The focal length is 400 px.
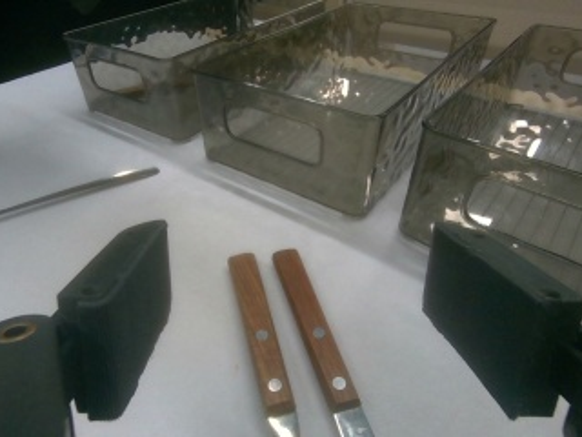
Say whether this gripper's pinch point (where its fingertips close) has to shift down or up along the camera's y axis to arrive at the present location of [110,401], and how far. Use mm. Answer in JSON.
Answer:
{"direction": "down", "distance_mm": 26}

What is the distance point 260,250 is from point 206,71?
137mm

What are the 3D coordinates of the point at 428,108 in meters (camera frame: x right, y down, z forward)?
(0.101, -0.082, 0.302)

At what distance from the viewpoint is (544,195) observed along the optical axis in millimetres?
193

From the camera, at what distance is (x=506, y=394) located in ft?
0.250

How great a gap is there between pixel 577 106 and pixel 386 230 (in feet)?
0.856

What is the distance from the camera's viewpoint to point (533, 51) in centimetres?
38.3

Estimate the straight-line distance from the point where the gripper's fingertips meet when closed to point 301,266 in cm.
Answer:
11.9

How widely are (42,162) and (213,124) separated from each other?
163 mm

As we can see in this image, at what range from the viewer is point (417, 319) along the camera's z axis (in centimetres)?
21.5

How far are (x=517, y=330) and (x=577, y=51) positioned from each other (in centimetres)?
39.5

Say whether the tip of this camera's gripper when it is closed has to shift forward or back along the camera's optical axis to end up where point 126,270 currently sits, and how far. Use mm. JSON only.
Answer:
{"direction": "back", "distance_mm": 40}

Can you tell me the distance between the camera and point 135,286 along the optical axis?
0.075 metres

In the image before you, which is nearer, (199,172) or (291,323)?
(291,323)

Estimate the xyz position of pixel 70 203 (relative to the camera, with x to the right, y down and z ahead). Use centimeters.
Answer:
(-16.9, -1.2, 29.0)

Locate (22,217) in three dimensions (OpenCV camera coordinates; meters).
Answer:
(-0.197, -0.001, 0.275)

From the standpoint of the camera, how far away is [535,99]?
40.3 cm

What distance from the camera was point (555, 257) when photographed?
205mm

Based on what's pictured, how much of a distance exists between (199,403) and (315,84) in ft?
1.198

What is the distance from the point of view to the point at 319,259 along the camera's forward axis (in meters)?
0.249

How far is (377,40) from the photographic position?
0.460 m

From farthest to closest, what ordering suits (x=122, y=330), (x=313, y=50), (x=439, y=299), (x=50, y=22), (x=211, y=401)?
(x=50, y=22) → (x=313, y=50) → (x=211, y=401) → (x=439, y=299) → (x=122, y=330)

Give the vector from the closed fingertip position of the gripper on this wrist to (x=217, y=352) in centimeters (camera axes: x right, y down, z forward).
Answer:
(-3.8, 6.1, 8.5)

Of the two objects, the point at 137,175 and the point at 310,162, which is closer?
the point at 310,162

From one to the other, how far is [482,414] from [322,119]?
17.3 cm

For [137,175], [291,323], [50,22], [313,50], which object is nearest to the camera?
[291,323]

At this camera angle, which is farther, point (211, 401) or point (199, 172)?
point (199, 172)
